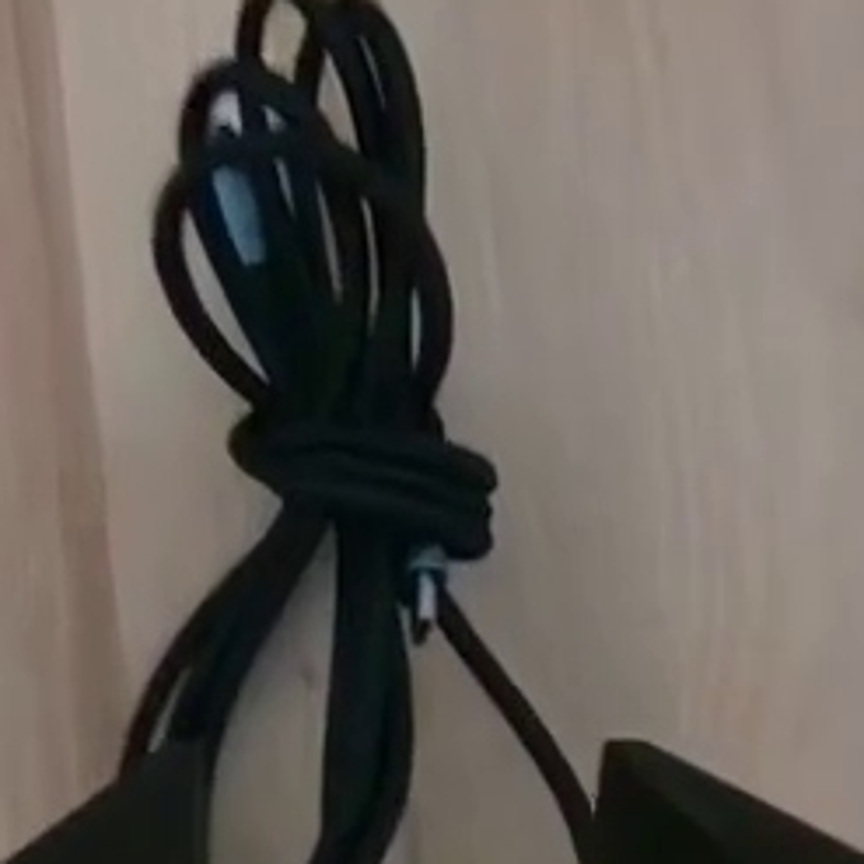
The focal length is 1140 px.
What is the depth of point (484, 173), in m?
0.182
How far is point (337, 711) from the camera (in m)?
0.169
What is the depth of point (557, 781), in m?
0.178
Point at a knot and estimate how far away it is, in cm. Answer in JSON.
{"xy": [390, 477], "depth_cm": 15.7}
